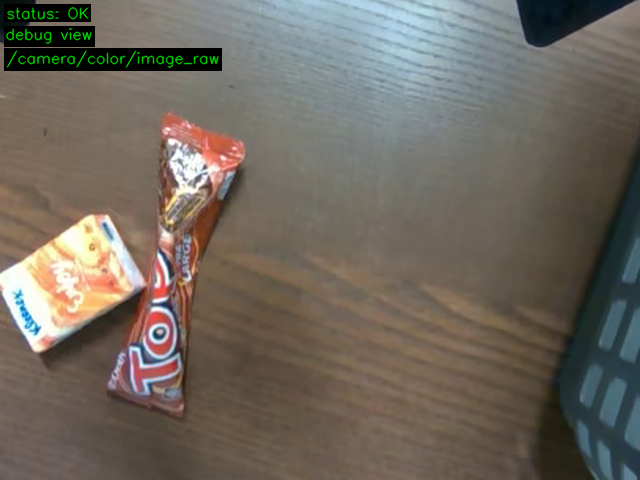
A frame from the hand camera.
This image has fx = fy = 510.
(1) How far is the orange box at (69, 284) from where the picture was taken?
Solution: ~299 mm
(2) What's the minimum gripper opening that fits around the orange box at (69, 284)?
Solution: ~53 mm
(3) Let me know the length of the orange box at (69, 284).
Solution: ~78 mm
